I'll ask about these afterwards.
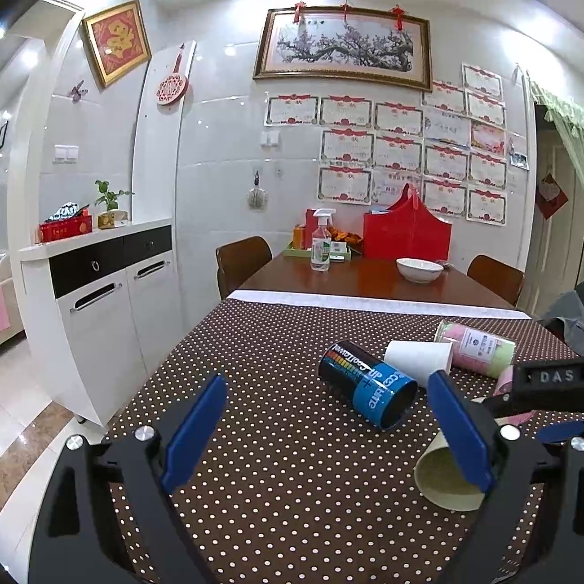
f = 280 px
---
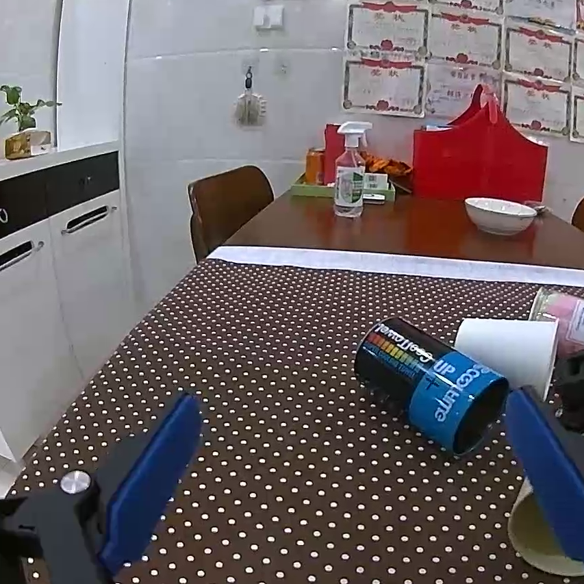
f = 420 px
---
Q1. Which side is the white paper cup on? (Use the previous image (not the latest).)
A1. Right

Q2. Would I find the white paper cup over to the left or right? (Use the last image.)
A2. Right

